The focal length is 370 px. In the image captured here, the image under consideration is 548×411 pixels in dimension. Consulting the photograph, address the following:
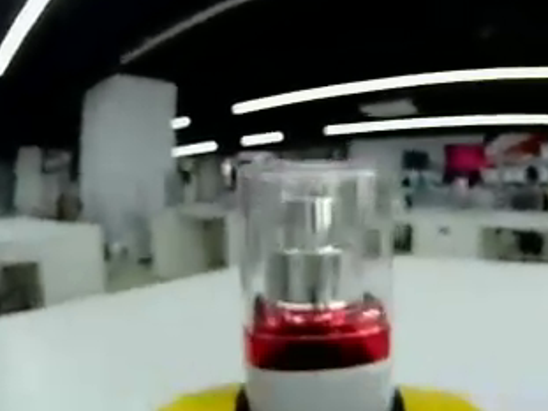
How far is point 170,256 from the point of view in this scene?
354.6cm

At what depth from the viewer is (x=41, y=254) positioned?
5.323 feet

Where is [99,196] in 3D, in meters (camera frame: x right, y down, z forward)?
(-1.925, -0.116, 3.816)

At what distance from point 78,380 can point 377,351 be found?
316 mm

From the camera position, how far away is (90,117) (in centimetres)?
380.3

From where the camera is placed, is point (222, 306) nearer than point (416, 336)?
No

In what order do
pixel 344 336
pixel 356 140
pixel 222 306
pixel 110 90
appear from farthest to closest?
pixel 356 140 → pixel 110 90 → pixel 222 306 → pixel 344 336

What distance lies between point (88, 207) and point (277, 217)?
165.32 inches

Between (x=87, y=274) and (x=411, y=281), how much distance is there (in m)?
1.729

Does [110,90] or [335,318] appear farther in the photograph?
[110,90]

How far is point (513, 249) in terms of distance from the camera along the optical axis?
274.4 centimetres

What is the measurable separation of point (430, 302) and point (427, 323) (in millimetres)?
95

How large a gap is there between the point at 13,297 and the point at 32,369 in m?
1.566

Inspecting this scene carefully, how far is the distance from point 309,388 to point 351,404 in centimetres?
1.2

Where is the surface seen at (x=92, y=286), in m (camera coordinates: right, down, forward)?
(-0.986, 0.415, 1.817)

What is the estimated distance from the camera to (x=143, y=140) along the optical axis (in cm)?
404.6

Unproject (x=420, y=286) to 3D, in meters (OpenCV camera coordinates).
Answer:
(0.253, 0.141, 0.607)

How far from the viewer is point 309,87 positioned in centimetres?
452.6

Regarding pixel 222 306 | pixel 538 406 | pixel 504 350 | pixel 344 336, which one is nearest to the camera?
pixel 344 336

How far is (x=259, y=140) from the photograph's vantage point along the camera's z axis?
15.620ft

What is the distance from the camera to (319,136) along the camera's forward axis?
4.621 metres

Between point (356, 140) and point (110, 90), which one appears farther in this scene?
point (356, 140)

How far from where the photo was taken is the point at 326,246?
0.298ft
